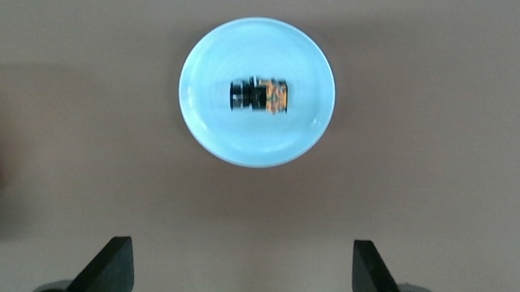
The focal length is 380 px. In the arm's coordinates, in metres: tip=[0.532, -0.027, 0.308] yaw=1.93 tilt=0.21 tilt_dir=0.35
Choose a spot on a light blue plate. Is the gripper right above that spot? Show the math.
Light blue plate: at (211, 63)
Where the gripper would land: (259, 83)
Offset right in the picture ≈ -0.058 m
Offset up in the picture ≈ 0.020 m
Picture right, in the arm's axes = (cos(yaw), sin(yaw)) = (cos(1.93), sin(1.93)) = (-0.352, 0.936)
Picture up, in the arm's axes = (-sin(yaw), cos(yaw)) = (-0.936, -0.352)
Move = offset right × picture right + offset up × picture up = -0.058 × (-0.352, 0.936) + 0.020 × (-0.936, -0.352) = (0.002, -0.061) m
New position = tip + move = (0.532, -0.027) + (0.002, -0.061) = (0.534, -0.088) m
Length of the move = √(0.002² + (-0.061)²) = 0.061 m
Lined up (within 0.02 m)? 0.061 ≥ 0.02, so no
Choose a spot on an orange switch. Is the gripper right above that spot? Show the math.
Orange switch: at (261, 96)
Where the gripper would land: (259, 83)
Offset right in the picture ≈ 0.002 m
Offset up in the picture ≈ -0.014 m
Picture right, in the arm's axes = (cos(yaw), sin(yaw)) = (cos(1.93), sin(1.93)) = (-0.352, 0.936)
Picture up, in the arm's axes = (-sin(yaw), cos(yaw)) = (-0.936, -0.352)
Move = offset right × picture right + offset up × picture up = 0.002 × (-0.352, 0.936) + (-0.014) × (-0.936, -0.352) = (0.012, 0.007) m
New position = tip + move = (0.532, -0.027) + (0.012, 0.007) = (0.544, -0.020) m
Length of the move = √(0.012² + 0.007²) = 0.014 m
Lined up (within 0.02 m)? 0.014 < 0.02, so yes
